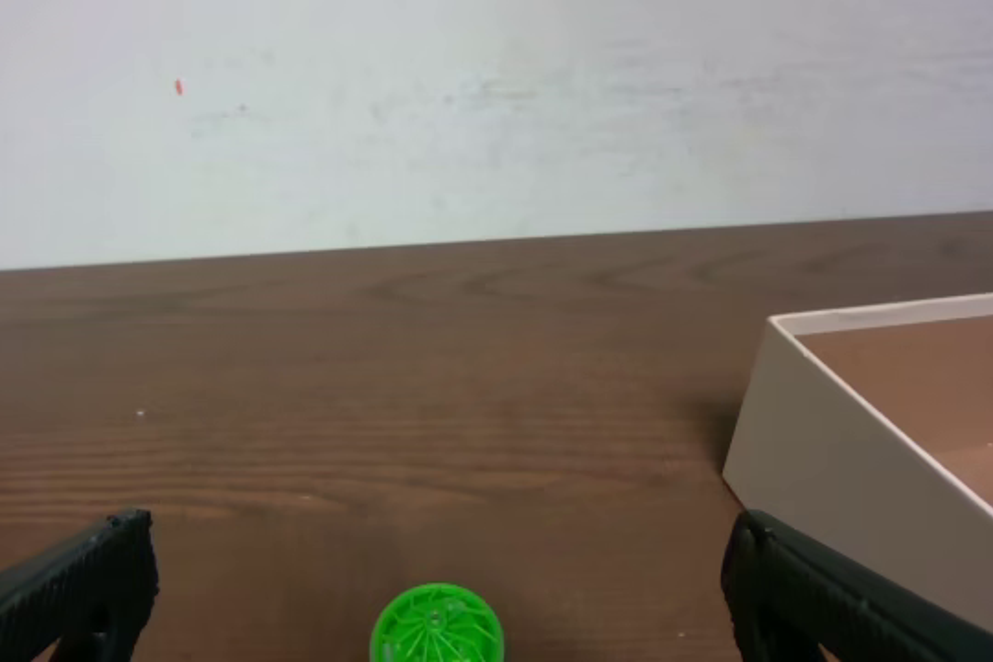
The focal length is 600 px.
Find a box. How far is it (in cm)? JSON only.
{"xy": [870, 458], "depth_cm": 21.6}
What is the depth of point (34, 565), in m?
0.073
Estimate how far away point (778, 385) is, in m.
0.267
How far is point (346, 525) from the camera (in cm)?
31.2
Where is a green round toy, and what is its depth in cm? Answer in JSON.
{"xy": [436, 626], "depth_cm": 22.8}
